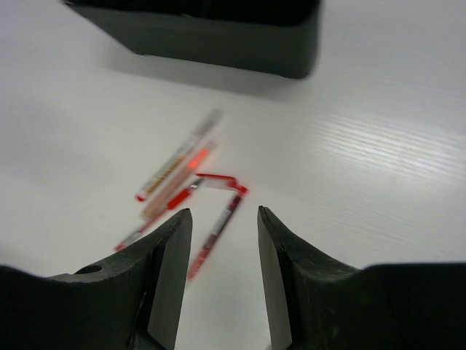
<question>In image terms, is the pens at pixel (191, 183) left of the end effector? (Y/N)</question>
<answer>Y</answer>
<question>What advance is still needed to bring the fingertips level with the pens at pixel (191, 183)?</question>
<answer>About 117 mm</answer>
